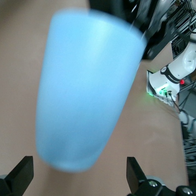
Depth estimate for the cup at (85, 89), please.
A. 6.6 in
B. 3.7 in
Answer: A.
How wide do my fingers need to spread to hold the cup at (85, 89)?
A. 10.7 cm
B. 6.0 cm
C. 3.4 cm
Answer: A.
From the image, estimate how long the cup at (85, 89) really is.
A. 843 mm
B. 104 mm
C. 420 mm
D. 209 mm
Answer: D.
